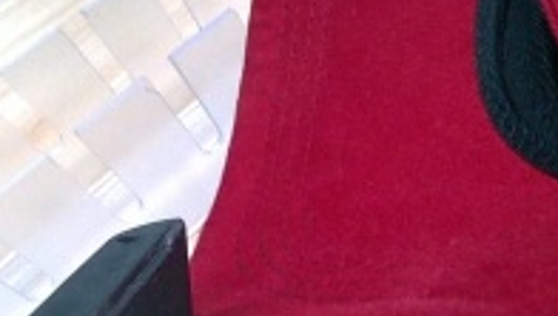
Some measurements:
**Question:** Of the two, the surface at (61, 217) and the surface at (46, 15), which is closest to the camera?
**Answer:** surface at (61, 217)

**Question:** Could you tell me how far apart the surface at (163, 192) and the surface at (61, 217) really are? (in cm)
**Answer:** 3.6

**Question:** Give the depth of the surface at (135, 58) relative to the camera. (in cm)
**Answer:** 27.4

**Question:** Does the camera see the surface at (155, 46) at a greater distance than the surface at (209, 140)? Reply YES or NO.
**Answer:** YES

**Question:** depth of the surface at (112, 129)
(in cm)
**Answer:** 20.5

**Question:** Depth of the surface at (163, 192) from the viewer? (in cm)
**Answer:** 22.5

